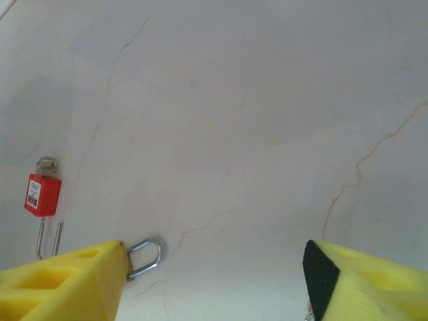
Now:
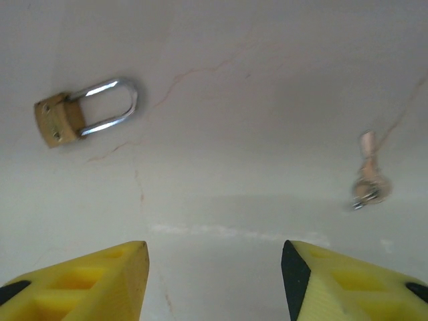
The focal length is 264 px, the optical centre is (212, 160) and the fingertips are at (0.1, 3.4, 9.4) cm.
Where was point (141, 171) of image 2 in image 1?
[168, 302]
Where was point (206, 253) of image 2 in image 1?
out of view
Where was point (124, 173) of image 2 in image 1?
[157, 305]
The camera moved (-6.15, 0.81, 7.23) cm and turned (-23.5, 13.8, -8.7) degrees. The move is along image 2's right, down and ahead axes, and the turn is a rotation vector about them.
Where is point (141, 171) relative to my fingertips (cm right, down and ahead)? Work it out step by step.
Match in image 1: (168, 302)
Lens distortion: small
Corrected for the turn = (168, 302) rotated by (23.5, -13.8, 8.7) degrees = (95, 175)
Shift in x = 95 - 141 = -46 px
Pixels from centre = 95 - 212 = -117 px
Depth = (focal length * move right - pixels from centre * move ahead) / shift = (264 * (-6.15) - (-117) * 7.23) / (-46) = (-1623.6 - (-845.91)) / (-46) = -777.69 / (-46) = 16.9 cm
Right of the camera = (x - centre x) * depth / focal length = (141 - 212) * 16.9 / 264 = -4.5 cm
Down from the camera = (y - centre y) * depth / focal length = (171 - 160) * 16.9 / 264 = 0.7 cm
From the fingertips = (right, down, depth) - fingertips = (-4.5, 0.7, 16.9) - (0.1, 3.4, 9.4) = (-4.6, -2.7, 7.5) cm
Is that point where the fingertips would close? no
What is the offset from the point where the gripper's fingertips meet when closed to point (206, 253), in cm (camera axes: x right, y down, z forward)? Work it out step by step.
Match in image 1: out of view, so can't triangulate
Depth by eye: about 16.1 cm
Right of the camera = (x - centre x) * depth / focal length = (206 - 212) * 16.1 / 264 = -0.4 cm
Down from the camera = (y - centre y) * depth / focal length = (253 - 160) * 16.1 / 264 = 5.7 cm
From the fingertips = (right, down, depth) - fingertips = (-0.4, 5.7, 16.1) - (0.1, 3.4, 9.4) = (-0.5, 2.3, 6.7) cm
Is that point where the fingertips would close? no
